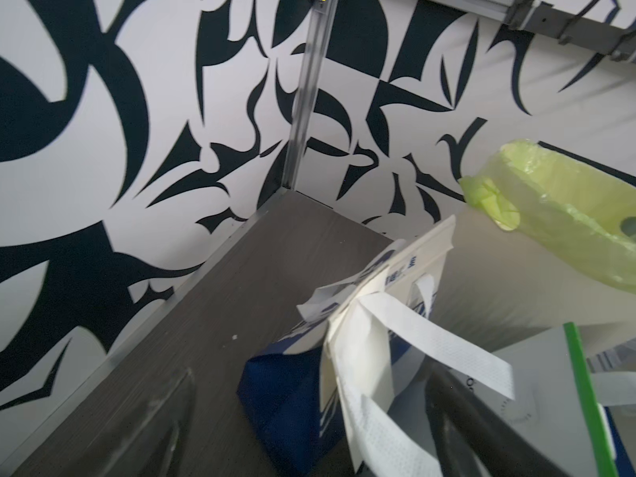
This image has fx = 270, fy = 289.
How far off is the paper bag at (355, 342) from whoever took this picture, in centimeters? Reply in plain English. The z-distance from the camera to the paper bag at (355, 342) is 17.4 cm.
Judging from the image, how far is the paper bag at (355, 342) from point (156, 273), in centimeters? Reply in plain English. The estimated distance from point (156, 273) to the paper bag at (355, 342) is 34.0 cm.
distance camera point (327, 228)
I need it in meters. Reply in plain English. In this image, the depth of point (327, 228) is roughly 0.651 m.
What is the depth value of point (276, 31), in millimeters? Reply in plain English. Point (276, 31) lies at roughly 437 mm from the camera.
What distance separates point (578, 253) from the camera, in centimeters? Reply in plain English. From the viewpoint of this photo, point (578, 253) is 28.5 cm away.
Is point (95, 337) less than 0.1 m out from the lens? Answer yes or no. no
